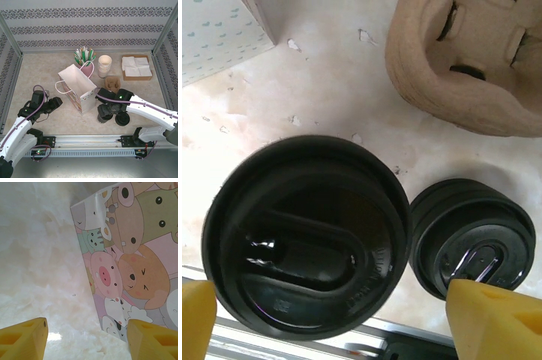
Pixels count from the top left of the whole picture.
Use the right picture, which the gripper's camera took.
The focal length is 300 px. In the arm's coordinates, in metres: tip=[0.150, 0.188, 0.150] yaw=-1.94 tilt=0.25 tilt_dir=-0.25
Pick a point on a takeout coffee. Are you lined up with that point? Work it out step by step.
Takeout coffee: pixel (307, 236)
Going straight down, the gripper lands at: (333, 260)
Gap right in the image ≈ -0.011 m
Gap up in the image ≈ 0.011 m
Image right, in the arm's axes = (cos(yaw), sin(yaw)) = (cos(-1.94), sin(-1.94)) = (-0.361, -0.933)
Image up, in the arm's axes = (-sin(yaw), cos(yaw)) = (0.933, -0.361)
Move = gap right × image right + gap up × image up = -0.011 × (-0.361, -0.933) + 0.011 × (0.933, -0.361) = (0.014, 0.006) m
Goal = tip + move = (0.150, 0.188) + (0.014, 0.006) = (0.164, 0.194) m
Length of the move = √(0.014² + 0.006²) = 0.015 m
Lined up (within 0.02 m)? 0.015 < 0.02, so yes
